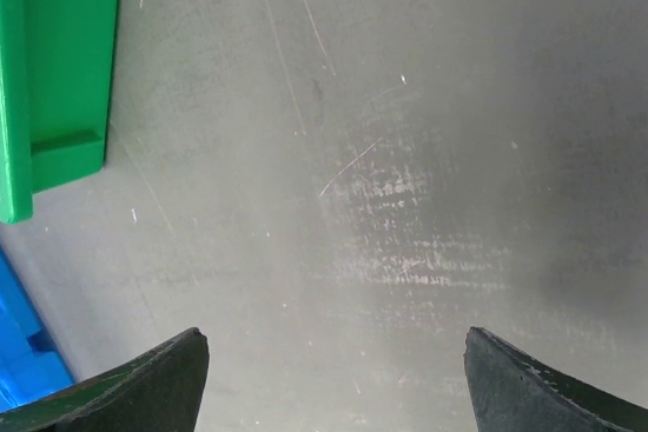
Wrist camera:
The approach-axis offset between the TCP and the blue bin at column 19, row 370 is 13.6 cm.
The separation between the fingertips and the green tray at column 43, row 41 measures 18.0 cm.
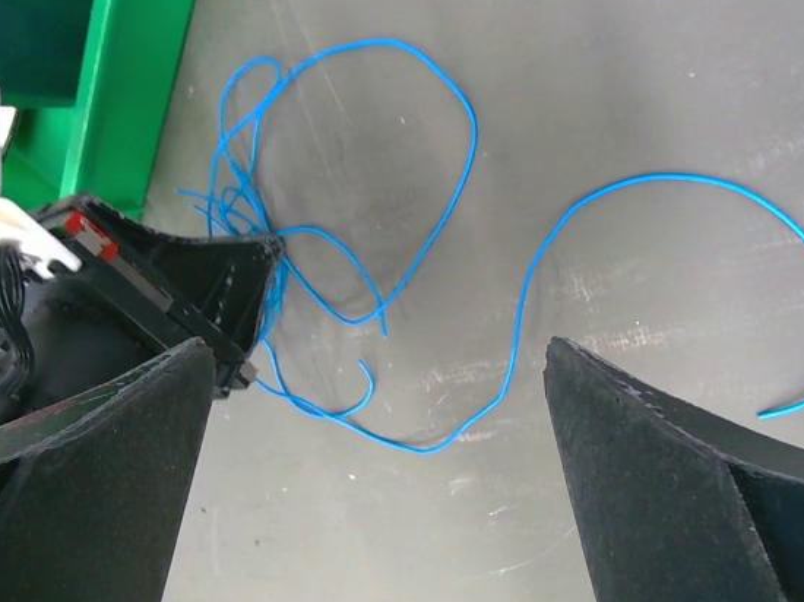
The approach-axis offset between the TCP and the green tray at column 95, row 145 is 16.1 cm.
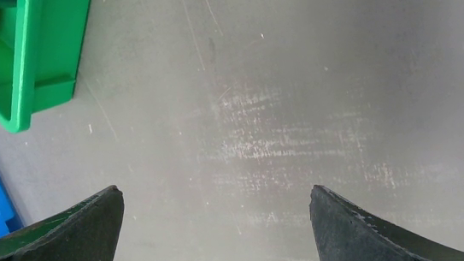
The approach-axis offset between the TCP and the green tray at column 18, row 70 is 12.1 cm.
